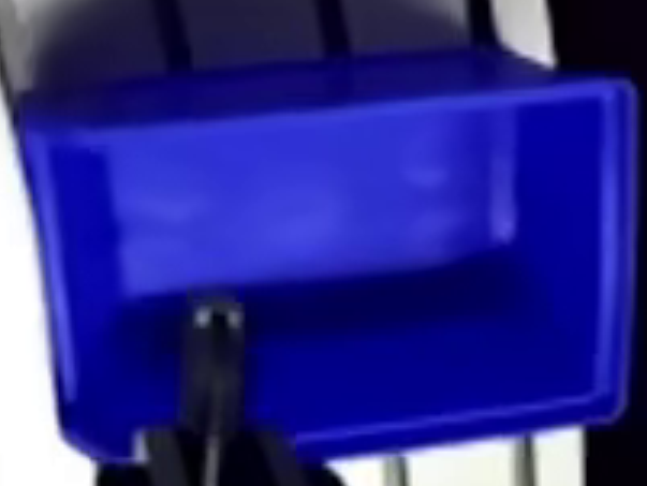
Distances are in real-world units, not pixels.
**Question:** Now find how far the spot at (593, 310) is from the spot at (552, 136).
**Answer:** Roughly 2 in.

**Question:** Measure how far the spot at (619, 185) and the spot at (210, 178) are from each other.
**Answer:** Roughly 5 in.

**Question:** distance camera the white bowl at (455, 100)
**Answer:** Not in view.

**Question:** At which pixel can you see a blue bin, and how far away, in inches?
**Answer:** (326, 252), 16 in

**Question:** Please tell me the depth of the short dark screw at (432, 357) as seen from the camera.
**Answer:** Short dark screw not found.

